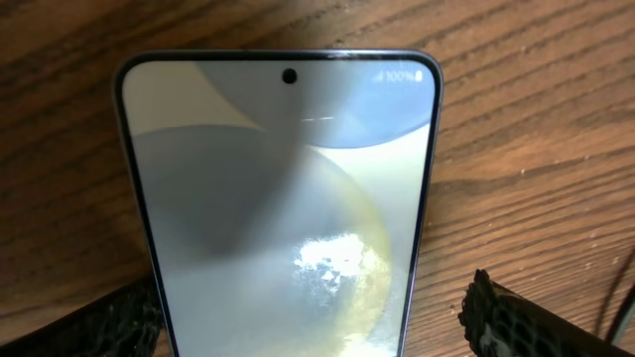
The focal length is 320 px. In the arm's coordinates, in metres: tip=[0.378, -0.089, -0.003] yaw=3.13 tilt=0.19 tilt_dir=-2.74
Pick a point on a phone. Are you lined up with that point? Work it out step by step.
Phone: at (279, 138)
Where the gripper would land: (313, 288)
Offset right in the image ≈ -0.009 m
Offset up in the image ≈ 0.047 m
Image right, in the arm's axes = (cos(yaw), sin(yaw)) = (cos(3.13), sin(3.13)) = (-1.000, 0.012)
Image up, in the arm's axes = (-sin(yaw), cos(yaw)) = (-0.012, -1.000)
Move = offset right * image right + offset up * image up = -0.009 * (-1.000, 0.012) + 0.047 * (-0.012, -1.000) = (0.008, -0.047) m
Target = tip + move = (0.378, -0.089) + (0.008, -0.047) = (0.386, -0.136) m
Distance to move = sqrt(0.008^2 + (-0.047)^2) = 0.048 m
Lined up (within 0.02 m)? 0.048 >= 0.02, so no
